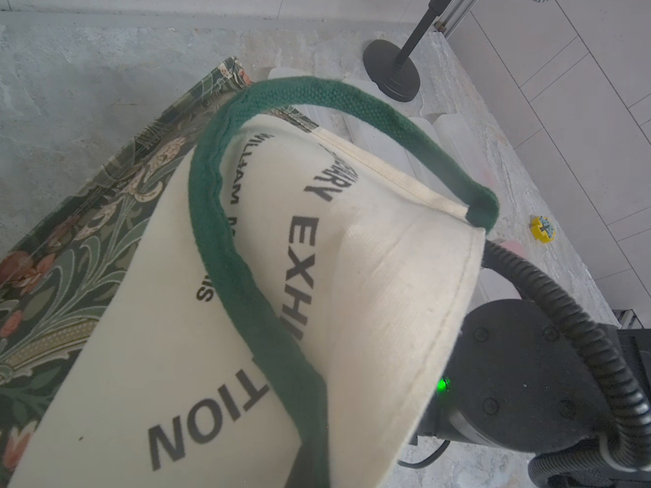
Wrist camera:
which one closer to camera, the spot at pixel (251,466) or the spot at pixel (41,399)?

spot at pixel (251,466)

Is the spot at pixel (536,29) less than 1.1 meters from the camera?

yep

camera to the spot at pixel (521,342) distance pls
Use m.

0.127

